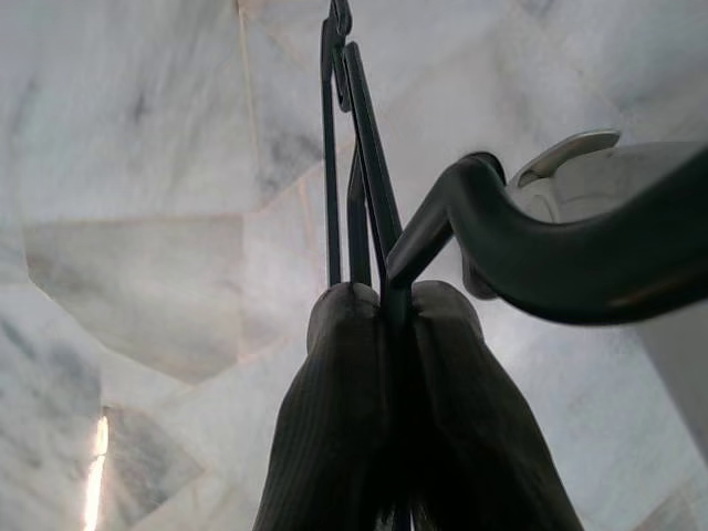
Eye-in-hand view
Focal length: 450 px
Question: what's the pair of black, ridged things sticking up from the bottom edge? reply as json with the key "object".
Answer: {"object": "gripper fingers"}

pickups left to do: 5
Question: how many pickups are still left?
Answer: there are 5 pickups left.

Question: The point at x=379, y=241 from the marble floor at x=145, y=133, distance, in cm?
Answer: 65.5cm

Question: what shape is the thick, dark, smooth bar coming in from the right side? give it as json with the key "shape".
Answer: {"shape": "curved"}

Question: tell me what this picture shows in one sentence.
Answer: a dark gripper is pointed at a pale surface of irregular stone pieces, with a thick dark curved bar and something pale grey on the right.

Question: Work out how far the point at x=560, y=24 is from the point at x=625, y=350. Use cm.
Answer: 44.3cm

